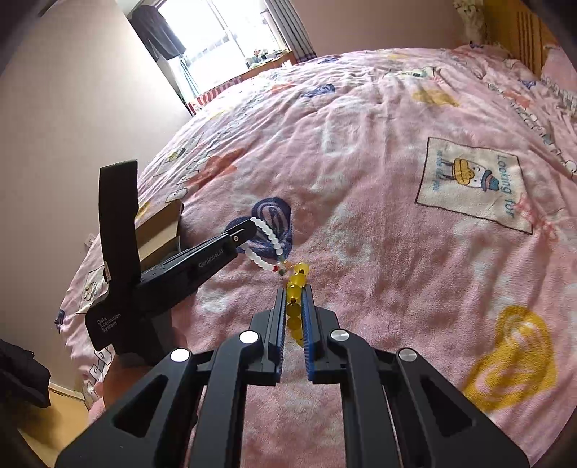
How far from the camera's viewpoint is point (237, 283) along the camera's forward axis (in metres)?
0.294

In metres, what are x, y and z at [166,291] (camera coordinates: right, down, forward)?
(-0.072, 0.031, 0.112)

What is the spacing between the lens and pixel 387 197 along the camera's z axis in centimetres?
27.1

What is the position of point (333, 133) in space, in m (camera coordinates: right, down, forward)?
(0.088, -0.215, 0.414)

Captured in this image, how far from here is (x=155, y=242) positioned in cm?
39.4

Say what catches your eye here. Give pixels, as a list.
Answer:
- yellow bracelet (295, 302)

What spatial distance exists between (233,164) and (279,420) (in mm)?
484

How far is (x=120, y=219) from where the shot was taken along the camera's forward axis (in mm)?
106

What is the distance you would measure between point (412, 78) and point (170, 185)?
813mm

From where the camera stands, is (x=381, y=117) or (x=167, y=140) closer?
(x=381, y=117)

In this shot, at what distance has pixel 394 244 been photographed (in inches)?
9.31

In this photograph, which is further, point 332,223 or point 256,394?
point 332,223

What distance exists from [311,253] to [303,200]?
0.294ft

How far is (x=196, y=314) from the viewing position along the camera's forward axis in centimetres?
28.4

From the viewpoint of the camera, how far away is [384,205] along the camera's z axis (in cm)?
26.5

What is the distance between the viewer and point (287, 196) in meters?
0.346

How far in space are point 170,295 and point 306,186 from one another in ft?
0.895

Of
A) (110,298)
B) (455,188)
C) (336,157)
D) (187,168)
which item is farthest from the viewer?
(187,168)
